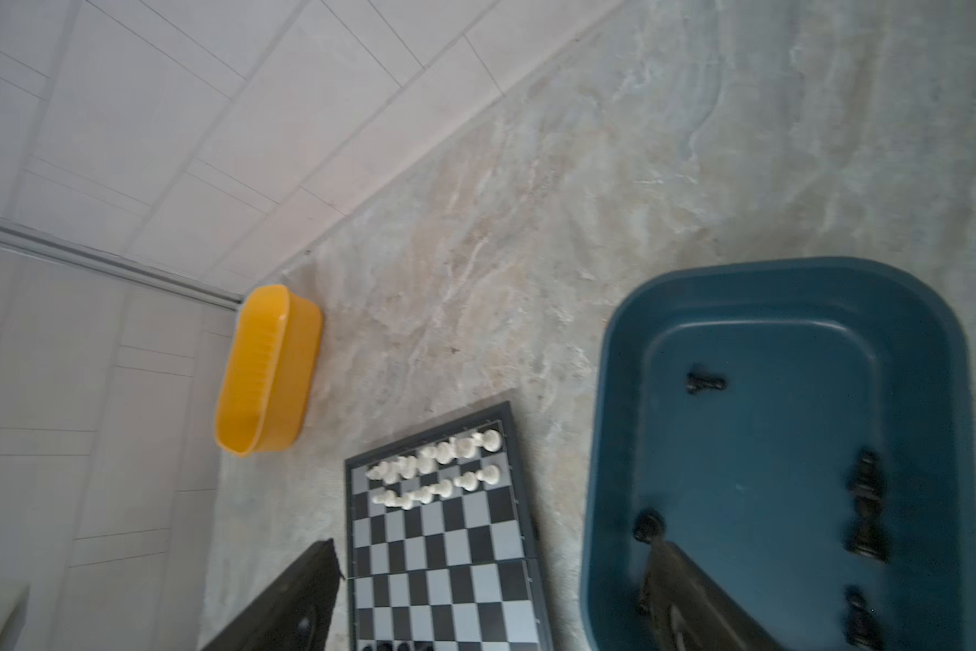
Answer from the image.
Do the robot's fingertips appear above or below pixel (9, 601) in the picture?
above

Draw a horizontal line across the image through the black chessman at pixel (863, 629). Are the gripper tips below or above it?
above

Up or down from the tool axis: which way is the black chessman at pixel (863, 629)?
down

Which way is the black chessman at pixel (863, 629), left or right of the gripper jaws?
right

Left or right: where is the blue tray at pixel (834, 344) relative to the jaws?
right

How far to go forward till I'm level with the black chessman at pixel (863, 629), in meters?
~0.052 m

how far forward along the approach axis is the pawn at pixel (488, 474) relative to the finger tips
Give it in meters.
~0.192 m

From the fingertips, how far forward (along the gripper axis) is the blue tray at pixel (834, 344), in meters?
~0.149 m

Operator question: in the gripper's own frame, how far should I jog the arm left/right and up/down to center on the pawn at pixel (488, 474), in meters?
0.002 m to the right / 0.157 m down

